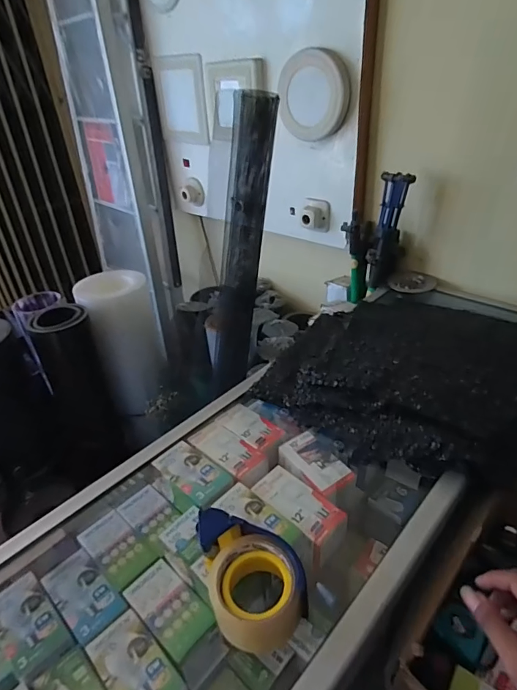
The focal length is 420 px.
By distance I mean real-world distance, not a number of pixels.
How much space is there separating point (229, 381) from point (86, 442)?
84.9 centimetres

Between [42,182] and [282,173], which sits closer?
[282,173]

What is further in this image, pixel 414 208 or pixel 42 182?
pixel 42 182

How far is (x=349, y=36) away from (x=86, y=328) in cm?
108.3

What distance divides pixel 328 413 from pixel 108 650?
429mm

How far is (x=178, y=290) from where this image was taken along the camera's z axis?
193.9cm

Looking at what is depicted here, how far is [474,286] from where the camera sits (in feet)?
3.554

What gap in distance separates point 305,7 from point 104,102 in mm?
878

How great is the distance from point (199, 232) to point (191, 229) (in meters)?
0.036

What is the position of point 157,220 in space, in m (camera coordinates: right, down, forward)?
(-0.422, -0.520, 1.760)

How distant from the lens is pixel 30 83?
204.6 cm

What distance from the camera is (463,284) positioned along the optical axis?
3.606ft

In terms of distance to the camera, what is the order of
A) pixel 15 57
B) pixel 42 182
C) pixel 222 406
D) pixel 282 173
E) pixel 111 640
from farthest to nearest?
pixel 42 182, pixel 15 57, pixel 282 173, pixel 222 406, pixel 111 640

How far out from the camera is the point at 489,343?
0.739 meters

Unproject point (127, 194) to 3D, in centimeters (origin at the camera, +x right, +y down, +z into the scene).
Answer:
(-53.3, -61.1, 171.4)

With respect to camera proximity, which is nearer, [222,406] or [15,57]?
[222,406]

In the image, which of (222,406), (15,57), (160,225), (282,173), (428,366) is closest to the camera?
(428,366)

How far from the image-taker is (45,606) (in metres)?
0.546

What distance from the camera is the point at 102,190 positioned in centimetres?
188.2

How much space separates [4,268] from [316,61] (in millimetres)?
1896

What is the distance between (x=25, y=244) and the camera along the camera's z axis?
227.1cm

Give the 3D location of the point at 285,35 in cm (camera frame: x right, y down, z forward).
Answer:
(7.1, -80.1, 109.3)

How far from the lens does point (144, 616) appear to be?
0.526 meters
